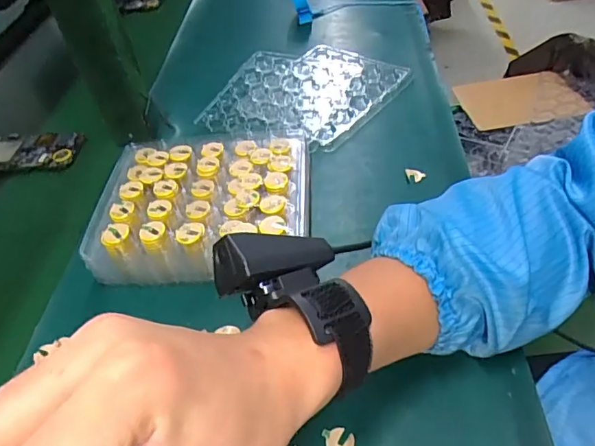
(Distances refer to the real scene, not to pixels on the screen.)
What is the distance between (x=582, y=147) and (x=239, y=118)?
1.080 feet

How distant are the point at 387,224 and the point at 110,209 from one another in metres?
0.218

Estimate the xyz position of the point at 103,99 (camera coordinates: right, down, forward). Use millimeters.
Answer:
(-187, -119, 461)

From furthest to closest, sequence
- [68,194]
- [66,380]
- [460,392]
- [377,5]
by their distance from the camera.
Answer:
[377,5] > [68,194] > [460,392] > [66,380]

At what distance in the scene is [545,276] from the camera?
297mm

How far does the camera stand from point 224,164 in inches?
16.57

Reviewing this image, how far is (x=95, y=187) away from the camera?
49.2cm

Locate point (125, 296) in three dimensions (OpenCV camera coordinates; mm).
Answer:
(-136, 58, 380)

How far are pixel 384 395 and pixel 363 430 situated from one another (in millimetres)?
26

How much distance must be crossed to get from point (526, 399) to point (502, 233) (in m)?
0.106

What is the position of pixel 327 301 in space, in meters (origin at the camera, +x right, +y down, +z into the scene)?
(0.015, 0.038, 0.234)

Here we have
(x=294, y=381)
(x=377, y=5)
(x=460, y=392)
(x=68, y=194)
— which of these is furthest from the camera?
(x=377, y=5)

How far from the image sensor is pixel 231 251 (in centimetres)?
25.6

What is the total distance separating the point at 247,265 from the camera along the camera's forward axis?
0.248 m

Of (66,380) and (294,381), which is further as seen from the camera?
(294,381)

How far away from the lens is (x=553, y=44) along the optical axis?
726 millimetres

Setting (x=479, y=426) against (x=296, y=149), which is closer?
(x=479, y=426)

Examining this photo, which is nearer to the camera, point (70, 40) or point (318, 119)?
point (70, 40)

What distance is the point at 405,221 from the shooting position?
296 mm

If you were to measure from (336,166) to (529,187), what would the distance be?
198 mm

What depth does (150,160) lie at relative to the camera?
1.395ft

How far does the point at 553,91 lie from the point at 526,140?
0.127m

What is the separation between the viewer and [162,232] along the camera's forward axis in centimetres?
36.0
